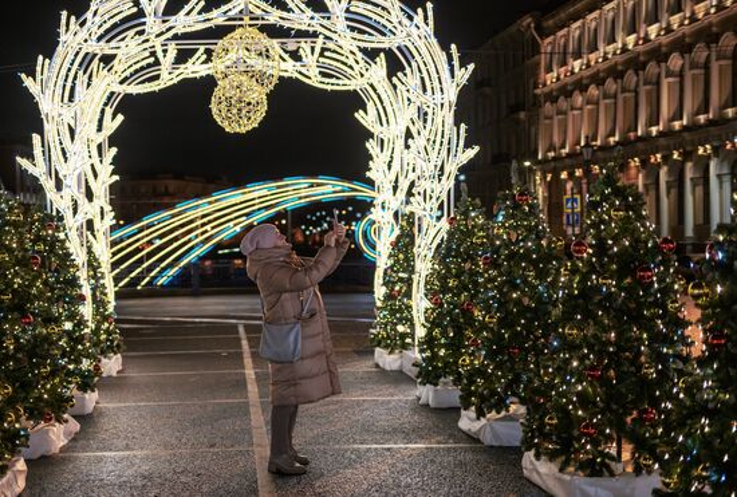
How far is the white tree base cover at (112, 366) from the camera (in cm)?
1339.8
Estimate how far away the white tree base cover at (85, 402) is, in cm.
1045.3
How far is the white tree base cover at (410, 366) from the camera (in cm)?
1293.8
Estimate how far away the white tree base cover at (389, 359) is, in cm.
1353.1
